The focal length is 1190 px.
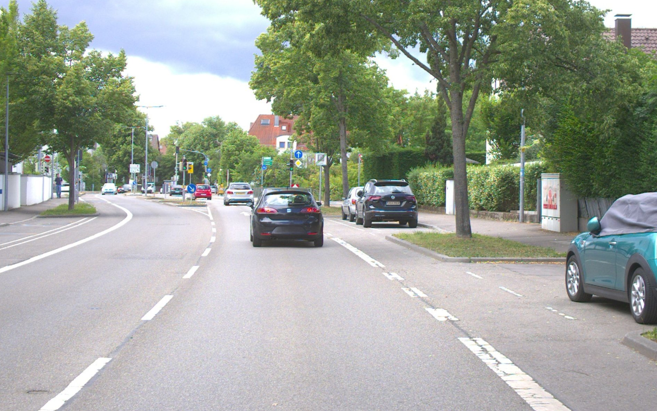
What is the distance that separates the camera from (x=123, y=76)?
5694 cm

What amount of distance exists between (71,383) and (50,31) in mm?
47291

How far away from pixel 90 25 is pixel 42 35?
223 cm

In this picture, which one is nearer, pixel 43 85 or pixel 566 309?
pixel 566 309

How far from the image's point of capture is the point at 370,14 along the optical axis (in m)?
28.1

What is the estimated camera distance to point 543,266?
2207cm

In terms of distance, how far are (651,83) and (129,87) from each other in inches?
1226

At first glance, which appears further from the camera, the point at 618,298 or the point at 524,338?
the point at 618,298

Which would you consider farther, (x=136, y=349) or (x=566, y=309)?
(x=566, y=309)

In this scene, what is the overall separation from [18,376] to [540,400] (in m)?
4.15

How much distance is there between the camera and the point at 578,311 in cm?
1439

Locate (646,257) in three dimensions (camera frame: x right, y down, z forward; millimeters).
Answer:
(3443, 559, 12948)

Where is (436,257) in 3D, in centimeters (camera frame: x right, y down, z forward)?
(222, 106, 2451)

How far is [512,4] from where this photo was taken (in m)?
25.7

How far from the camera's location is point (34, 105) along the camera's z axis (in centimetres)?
5376

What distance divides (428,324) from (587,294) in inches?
126

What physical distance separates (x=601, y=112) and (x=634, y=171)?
1589 mm

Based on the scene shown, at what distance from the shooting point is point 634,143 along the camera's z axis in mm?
27717

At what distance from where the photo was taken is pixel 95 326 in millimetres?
12932

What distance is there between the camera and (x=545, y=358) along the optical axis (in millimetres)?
10573

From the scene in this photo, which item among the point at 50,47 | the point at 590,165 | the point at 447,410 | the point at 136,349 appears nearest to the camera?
the point at 447,410

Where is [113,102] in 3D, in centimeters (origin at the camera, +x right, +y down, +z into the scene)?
(-961, -455, 5339)

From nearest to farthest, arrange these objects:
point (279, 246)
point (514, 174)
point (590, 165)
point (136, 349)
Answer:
point (136, 349) → point (279, 246) → point (590, 165) → point (514, 174)
